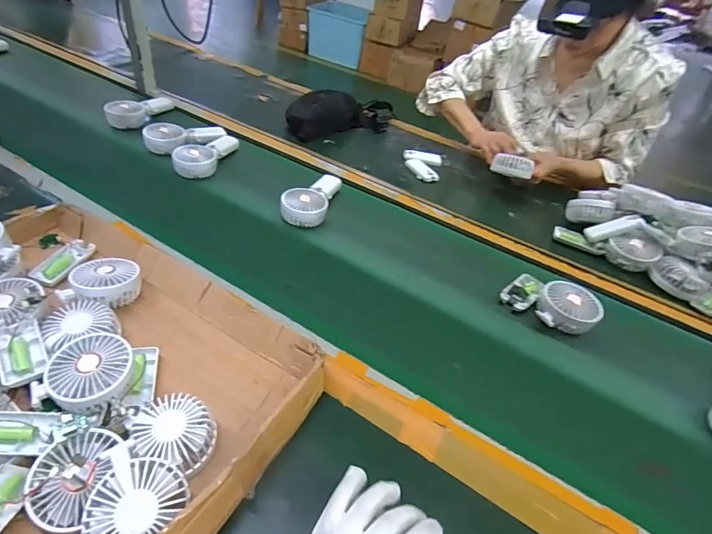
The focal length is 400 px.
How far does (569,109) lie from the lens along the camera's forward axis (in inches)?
40.14

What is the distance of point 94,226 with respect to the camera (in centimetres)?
62.2

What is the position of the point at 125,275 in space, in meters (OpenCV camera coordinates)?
(-0.326, 0.012, 0.537)

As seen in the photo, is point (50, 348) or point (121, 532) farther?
point (50, 348)

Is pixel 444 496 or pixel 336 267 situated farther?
pixel 336 267

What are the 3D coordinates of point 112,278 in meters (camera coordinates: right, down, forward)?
(-0.339, 0.016, 0.527)

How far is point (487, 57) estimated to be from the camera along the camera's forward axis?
1079 mm

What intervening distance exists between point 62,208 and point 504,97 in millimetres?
1048

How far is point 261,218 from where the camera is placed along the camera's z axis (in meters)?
0.76

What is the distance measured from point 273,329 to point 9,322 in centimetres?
32.1

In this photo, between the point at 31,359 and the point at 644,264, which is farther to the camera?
the point at 644,264

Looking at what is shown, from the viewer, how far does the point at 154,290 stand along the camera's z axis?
58.2 cm

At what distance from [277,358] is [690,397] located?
0.59m

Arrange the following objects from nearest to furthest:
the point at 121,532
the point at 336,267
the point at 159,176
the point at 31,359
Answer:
the point at 121,532, the point at 31,359, the point at 336,267, the point at 159,176

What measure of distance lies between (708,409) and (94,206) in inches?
40.14

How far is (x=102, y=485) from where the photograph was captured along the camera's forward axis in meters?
0.34

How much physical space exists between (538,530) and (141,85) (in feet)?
4.11

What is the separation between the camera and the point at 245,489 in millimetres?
386

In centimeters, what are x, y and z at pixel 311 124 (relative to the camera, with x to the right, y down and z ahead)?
(-11.8, -35.7, 100.2)

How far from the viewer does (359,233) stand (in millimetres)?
780

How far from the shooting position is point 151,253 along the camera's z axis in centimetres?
59.5

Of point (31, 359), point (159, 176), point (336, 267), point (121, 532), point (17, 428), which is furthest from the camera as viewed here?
point (159, 176)

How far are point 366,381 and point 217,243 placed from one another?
0.36m
